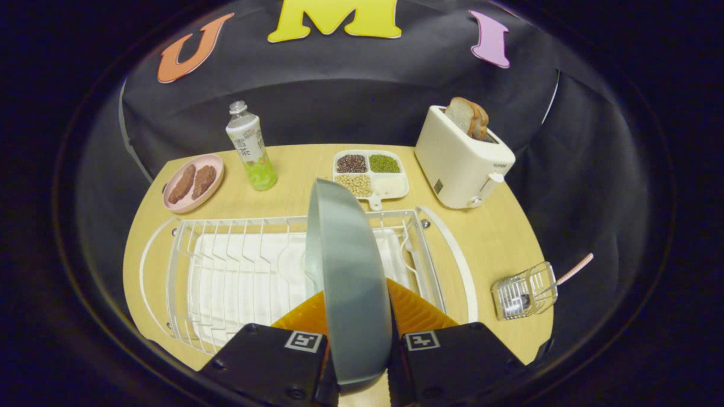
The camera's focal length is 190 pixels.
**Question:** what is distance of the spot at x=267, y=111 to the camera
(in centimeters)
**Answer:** 44 cm

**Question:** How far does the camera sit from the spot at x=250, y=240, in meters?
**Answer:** 0.30 m

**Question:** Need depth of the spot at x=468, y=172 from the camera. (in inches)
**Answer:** 12 in

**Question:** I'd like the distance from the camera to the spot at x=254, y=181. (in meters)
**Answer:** 0.36 m

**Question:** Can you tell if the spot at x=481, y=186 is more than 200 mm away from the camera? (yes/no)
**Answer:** Yes

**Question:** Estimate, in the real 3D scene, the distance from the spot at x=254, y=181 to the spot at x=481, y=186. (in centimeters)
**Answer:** 47 cm

